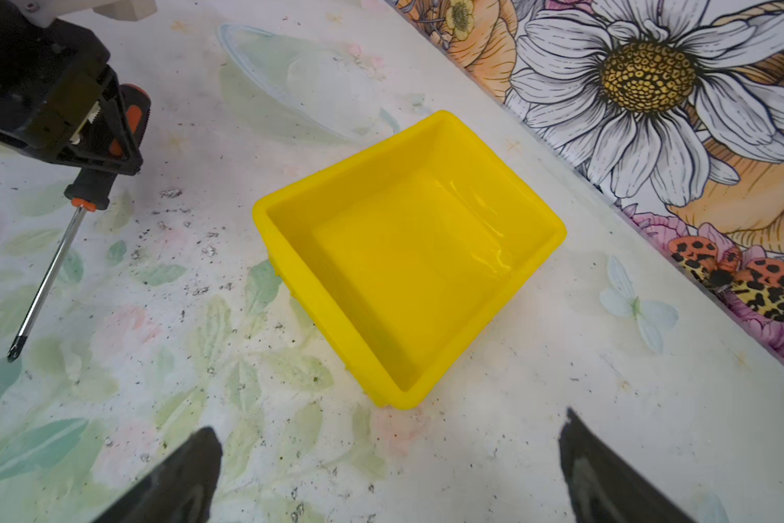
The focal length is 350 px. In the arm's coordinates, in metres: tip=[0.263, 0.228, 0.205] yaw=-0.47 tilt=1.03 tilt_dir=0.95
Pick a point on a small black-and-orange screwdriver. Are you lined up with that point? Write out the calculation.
Small black-and-orange screwdriver: at (89, 187)
Where the gripper would land, going straight down: (322, 460)
Gap right in the image ≈ -0.187 m
Gap up in the image ≈ 0.156 m
Image right, in the arm's axes = (cos(yaw), sin(yaw)) = (cos(-0.47), sin(-0.47)) = (0.892, -0.453)
Image up, in the arm's axes = (-sin(yaw), cos(yaw)) = (0.453, 0.892)
Move = gap right * image right + gap up * image up = -0.187 * (0.892, -0.453) + 0.156 * (0.453, 0.892) = (-0.096, 0.224) m
Target = tip + move = (0.263, 0.228) + (-0.096, 0.224) = (0.167, 0.452) m
Length of the move = sqrt((-0.096)^2 + 0.224^2) = 0.244 m
Lined up (within 0.02 m)? 0.244 >= 0.02, so no
